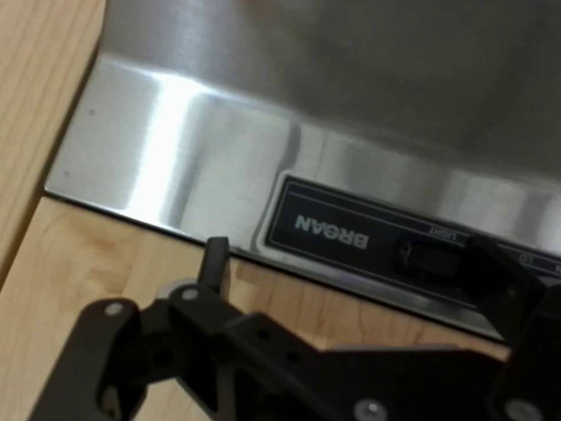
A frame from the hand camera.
<question>please estimate depth for the dark rocker switch at x=434, y=259</question>
<answer>Roughly 165 millimetres.</answer>
<question>please estimate depth for the spot at x=5, y=103</question>
<answer>Roughly 189 millimetres.</answer>
<question>please estimate depth for the spot at x=66, y=202</question>
<answer>Roughly 179 millimetres.</answer>
<question>please estimate depth for the spot at x=223, y=380</question>
<answer>Roughly 96 millimetres.</answer>
<question>please estimate depth for the spot at x=281, y=82</question>
<answer>Roughly 169 millimetres.</answer>
<question>please estimate depth for the spot at x=68, y=37</question>
<answer>Roughly 195 millimetres.</answer>
<question>Looking at this photo, what's the depth of the spot at x=35, y=275?</question>
<answer>Looks like 173 millimetres.</answer>
<question>Give the 3D distance separating the dark rocker switch at x=434, y=259 and the spot at x=5, y=103.</question>
<answer>Around 195 millimetres.</answer>
